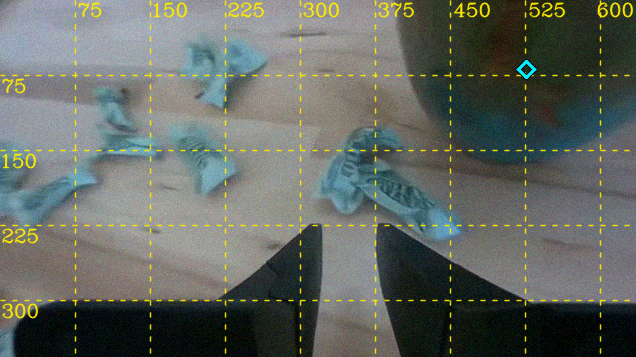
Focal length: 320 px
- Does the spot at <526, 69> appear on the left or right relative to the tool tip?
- Right
